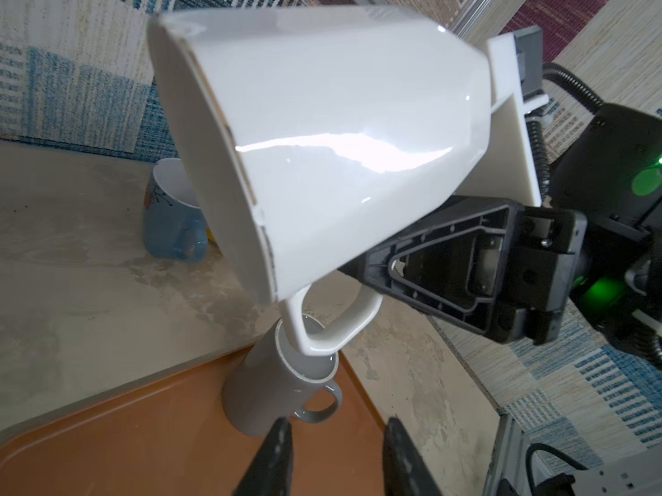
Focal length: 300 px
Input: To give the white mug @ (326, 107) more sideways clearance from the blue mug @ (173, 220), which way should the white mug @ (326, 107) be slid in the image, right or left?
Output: right
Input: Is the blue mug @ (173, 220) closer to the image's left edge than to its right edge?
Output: yes
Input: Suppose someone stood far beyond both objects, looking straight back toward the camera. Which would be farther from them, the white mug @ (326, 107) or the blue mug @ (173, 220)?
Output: the white mug
